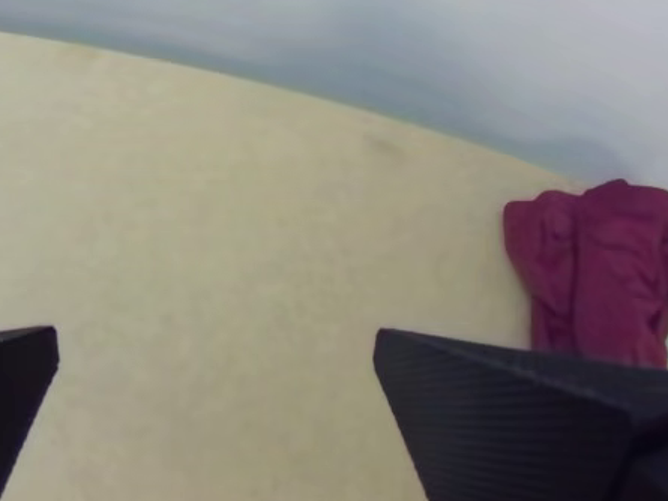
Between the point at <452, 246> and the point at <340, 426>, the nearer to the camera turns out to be the point at <340, 426>.
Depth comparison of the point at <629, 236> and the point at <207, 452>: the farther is the point at <629, 236>.
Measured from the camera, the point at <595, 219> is 0.392 metres away.
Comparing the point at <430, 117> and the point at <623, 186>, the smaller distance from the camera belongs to the point at <623, 186>.
